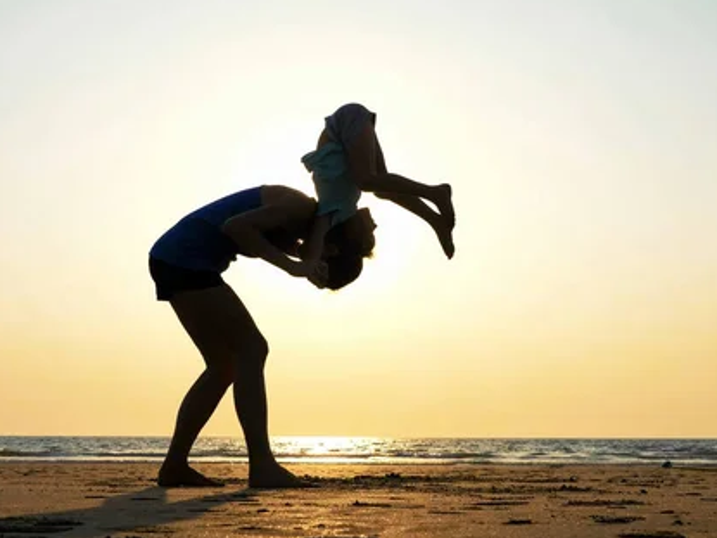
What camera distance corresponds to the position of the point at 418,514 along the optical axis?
15.0 feet

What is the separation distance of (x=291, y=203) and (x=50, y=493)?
1.99 m

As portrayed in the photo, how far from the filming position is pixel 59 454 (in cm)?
2708

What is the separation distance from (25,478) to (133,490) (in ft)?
6.54

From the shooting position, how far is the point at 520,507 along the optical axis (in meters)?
5.12

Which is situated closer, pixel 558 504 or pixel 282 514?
pixel 282 514

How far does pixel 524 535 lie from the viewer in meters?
3.79

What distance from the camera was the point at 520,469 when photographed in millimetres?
10976

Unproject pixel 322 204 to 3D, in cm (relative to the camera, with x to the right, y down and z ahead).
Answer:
(-20, -35, 656)

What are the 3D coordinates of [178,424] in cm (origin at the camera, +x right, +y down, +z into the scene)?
(-106, 92, 699)

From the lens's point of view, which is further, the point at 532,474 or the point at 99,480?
the point at 532,474

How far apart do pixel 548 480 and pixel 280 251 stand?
3003 millimetres

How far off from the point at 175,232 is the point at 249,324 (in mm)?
665

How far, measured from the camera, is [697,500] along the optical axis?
5804 millimetres

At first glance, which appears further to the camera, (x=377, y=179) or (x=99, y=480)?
(x=99, y=480)

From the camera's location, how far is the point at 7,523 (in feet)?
13.2

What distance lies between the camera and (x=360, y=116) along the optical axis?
660cm

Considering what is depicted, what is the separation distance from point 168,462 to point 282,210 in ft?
5.42

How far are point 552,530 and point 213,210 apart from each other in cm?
330

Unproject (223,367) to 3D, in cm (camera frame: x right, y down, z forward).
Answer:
(-79, 57, 692)

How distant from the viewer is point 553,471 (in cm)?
1058

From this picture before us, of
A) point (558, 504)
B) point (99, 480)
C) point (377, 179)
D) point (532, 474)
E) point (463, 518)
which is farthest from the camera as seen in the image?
point (532, 474)

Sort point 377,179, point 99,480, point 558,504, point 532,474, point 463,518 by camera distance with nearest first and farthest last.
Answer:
point 463,518
point 558,504
point 377,179
point 99,480
point 532,474
